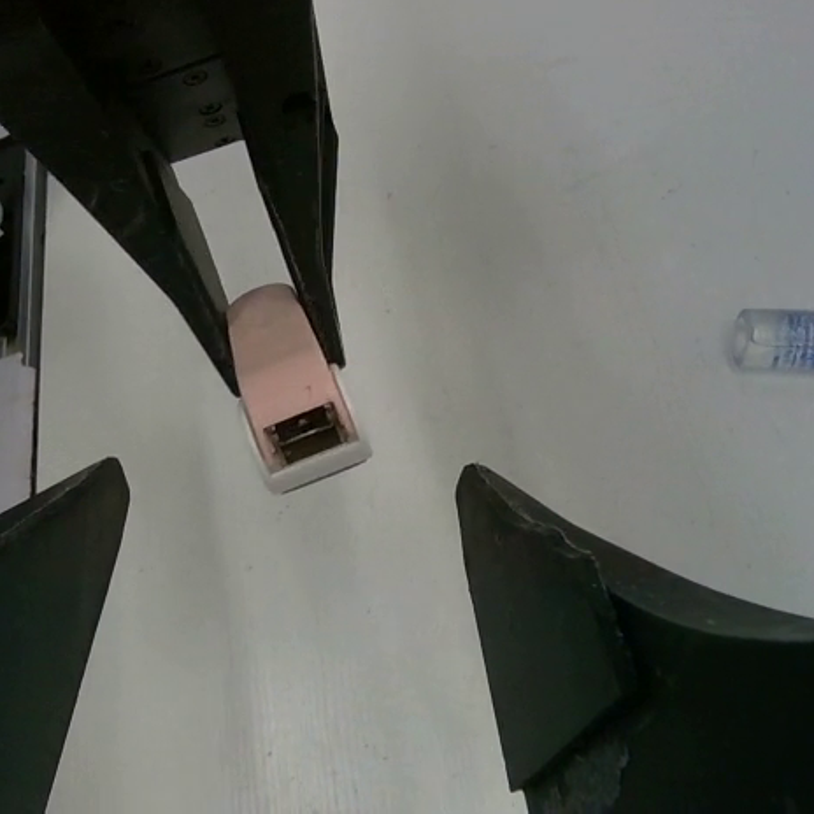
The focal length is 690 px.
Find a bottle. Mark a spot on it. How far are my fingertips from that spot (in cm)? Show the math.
Where the fingertips would meet: pixel (290, 480), depth ≈ 14.9 cm
Bottle: pixel (788, 341), depth ≈ 35.7 cm
Forward = object depth - fingertip depth = 35.7 - 14.9 = 20.8 cm
Right of the fingertips ≈ 25.3 cm
Down from the fingertips ≈ -4.9 cm
Distance = sqrt(forward^2 + right^2 + down^2) = sqrt(20.8^2 + 25.3^2 + (-4.9)^2) = 33.1 cm
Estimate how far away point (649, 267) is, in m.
0.418
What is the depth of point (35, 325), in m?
0.500
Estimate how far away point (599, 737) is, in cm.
7.8
